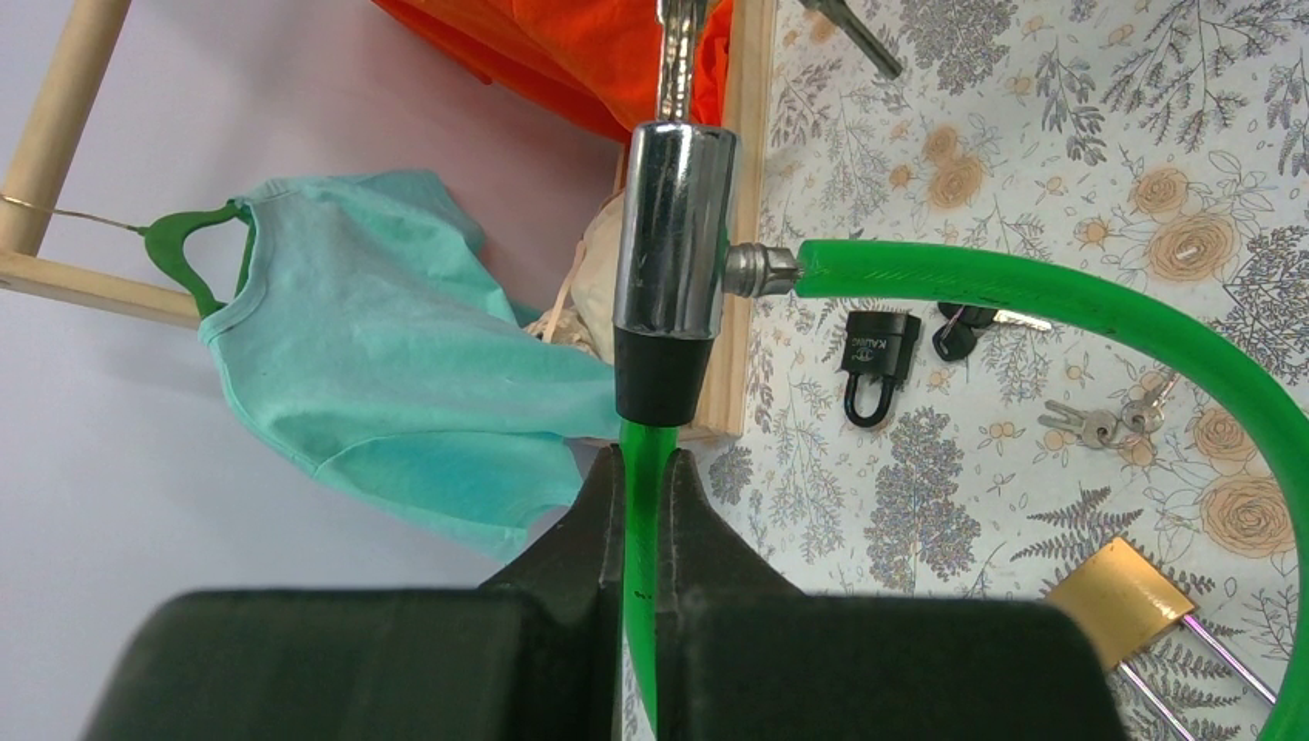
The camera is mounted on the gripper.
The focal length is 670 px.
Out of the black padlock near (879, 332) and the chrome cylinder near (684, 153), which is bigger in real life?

The black padlock

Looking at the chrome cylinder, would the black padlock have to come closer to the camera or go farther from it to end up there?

Closer

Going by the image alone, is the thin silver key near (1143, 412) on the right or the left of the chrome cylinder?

Right

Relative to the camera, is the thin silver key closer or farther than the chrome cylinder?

Farther

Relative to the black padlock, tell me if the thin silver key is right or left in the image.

Right

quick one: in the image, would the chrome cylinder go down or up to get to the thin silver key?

Down

